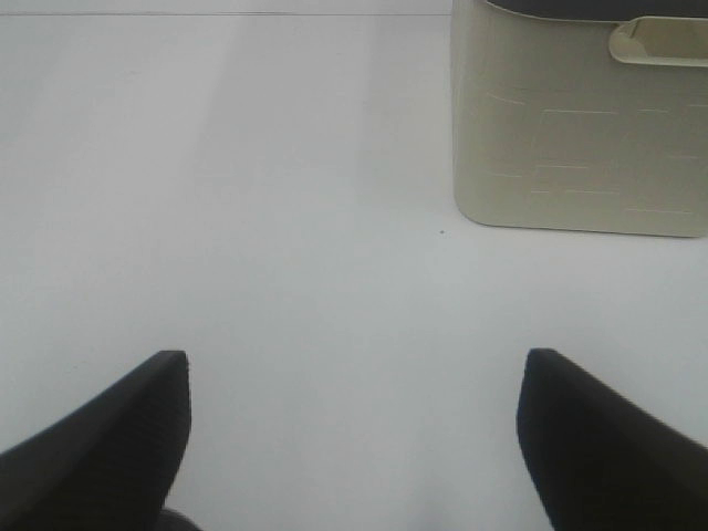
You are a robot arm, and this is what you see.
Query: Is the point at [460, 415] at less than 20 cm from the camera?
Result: No
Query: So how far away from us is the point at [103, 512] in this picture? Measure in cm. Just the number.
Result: 8.2
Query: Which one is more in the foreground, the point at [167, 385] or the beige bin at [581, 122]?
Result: point at [167, 385]
